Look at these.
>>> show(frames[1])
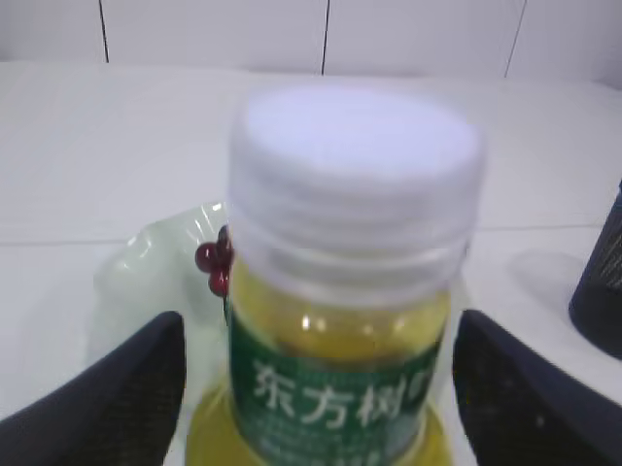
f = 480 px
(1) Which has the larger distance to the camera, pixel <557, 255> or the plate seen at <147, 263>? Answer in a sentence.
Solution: Between pixel <557, 255> and the plate seen at <147, 263>, the object deeper in the scene is pixel <557, 255>.
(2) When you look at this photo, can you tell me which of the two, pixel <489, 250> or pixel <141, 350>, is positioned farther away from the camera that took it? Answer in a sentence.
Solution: Between pixel <489, 250> and pixel <141, 350>, the object deeper in the scene is pixel <489, 250>.
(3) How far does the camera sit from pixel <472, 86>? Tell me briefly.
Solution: The z-distance from the camera to pixel <472, 86> is 92.5 centimetres.
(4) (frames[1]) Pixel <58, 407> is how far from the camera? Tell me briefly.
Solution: The camera depth at pixel <58, 407> is 7.7 centimetres.
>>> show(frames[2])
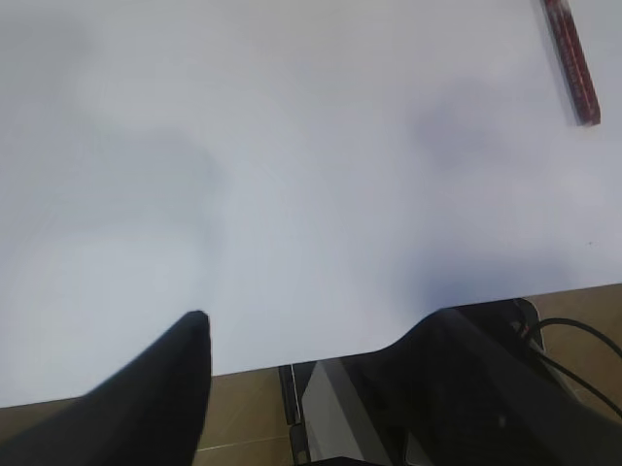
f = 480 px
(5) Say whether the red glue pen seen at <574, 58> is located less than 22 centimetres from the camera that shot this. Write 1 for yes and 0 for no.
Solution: 0
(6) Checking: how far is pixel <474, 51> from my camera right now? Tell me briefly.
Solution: From the lens, pixel <474, 51> is about 36.2 centimetres away.
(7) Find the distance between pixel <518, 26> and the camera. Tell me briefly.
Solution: Pixel <518, 26> lies at roughly 36.5 centimetres from the camera.
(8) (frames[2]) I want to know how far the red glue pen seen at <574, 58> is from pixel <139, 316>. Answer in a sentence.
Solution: The vector from the red glue pen seen at <574, 58> to pixel <139, 316> has a length of 37.0 centimetres.
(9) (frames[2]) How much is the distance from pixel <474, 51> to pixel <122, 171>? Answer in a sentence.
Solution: Measured point to point, pixel <474, 51> and pixel <122, 171> are 27.3 centimetres apart.
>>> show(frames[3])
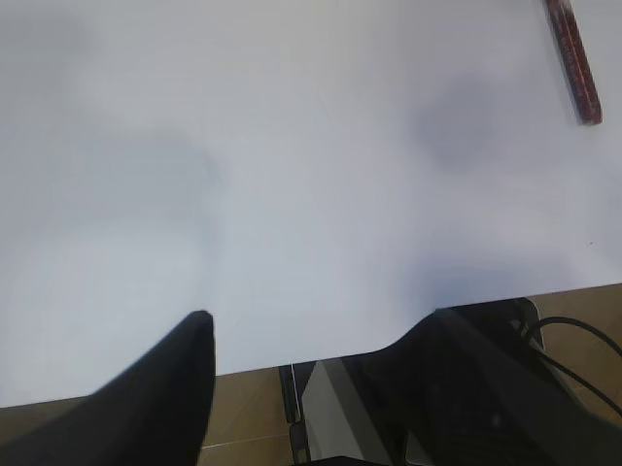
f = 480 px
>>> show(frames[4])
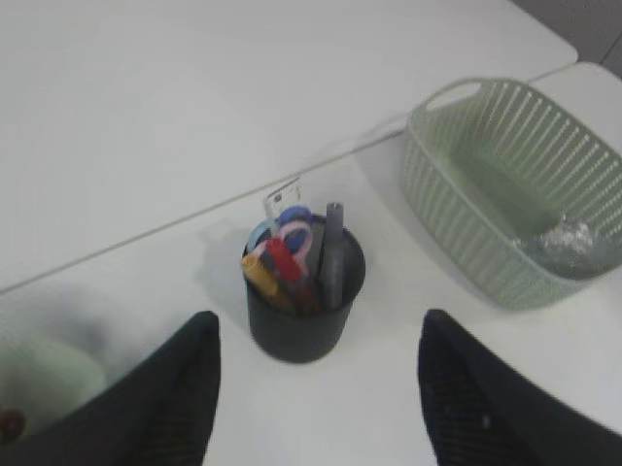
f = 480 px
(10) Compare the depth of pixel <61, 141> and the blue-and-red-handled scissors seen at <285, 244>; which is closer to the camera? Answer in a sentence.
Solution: For pixel <61, 141> versus the blue-and-red-handled scissors seen at <285, 244>, closer to the camera is the blue-and-red-handled scissors seen at <285, 244>.
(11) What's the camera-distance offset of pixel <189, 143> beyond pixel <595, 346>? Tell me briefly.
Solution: The extra depth of pixel <189, 143> over pixel <595, 346> is 9.7 centimetres.
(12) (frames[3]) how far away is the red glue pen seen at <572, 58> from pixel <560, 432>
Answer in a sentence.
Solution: The distance separating pixel <560, 432> and the red glue pen seen at <572, 58> is roughly 36.3 centimetres.
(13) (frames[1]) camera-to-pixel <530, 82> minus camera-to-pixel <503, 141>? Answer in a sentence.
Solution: The distance from the camera to pixel <530, 82> exceeds that to pixel <503, 141> by 30.0 centimetres.
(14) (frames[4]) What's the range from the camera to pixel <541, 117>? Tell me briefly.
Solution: The distance from the camera to pixel <541, 117> is 47.0 centimetres.
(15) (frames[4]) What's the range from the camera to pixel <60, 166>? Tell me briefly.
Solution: Measured from the camera, pixel <60, 166> is 48.2 centimetres away.
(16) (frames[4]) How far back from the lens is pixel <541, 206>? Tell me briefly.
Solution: Pixel <541, 206> sits 50.4 centimetres from the camera.
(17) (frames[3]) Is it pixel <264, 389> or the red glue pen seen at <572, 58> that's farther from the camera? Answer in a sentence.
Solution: For pixel <264, 389> versus the red glue pen seen at <572, 58>, the deeper object is pixel <264, 389>.
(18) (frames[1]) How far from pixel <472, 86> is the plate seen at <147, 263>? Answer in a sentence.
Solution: Taking depth into account, the plate seen at <147, 263> and pixel <472, 86> are 80.0 centimetres apart.
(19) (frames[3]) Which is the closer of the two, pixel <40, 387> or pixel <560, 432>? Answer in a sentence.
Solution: Comparing pixel <40, 387> with pixel <560, 432>, the nearer to the camera is pixel <560, 432>.
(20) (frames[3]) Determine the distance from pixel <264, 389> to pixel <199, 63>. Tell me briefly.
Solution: The distance separating pixel <264, 389> and pixel <199, 63> is roughly 90.8 centimetres.
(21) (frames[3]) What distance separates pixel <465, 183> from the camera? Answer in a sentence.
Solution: By my estimate, pixel <465, 183> is 36.0 centimetres from the camera.
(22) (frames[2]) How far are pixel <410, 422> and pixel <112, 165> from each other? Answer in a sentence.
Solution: Pixel <112, 165> lies at a distance from pixel <410, 422> of about 52.7 centimetres.
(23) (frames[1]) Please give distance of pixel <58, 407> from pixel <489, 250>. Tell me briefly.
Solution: The distance separating pixel <58, 407> and pixel <489, 250> is roughly 40.8 centimetres.
